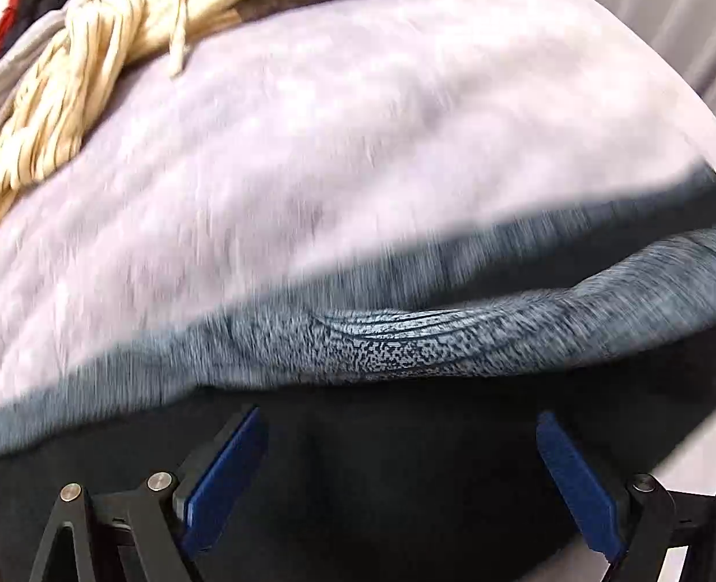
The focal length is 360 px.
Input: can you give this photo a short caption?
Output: a gripper with blue pads reaches over a dark cloth with a speckled grey band.
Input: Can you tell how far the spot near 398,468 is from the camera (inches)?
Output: 5.6 inches
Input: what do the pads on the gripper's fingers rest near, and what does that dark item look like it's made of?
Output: they're near a dark item that looks like soft fabric.
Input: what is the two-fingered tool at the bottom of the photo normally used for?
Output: it's used for grasping and picking things up.
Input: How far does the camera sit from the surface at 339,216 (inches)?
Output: 8.0 inches
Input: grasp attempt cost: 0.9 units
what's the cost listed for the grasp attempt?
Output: 0.9 units
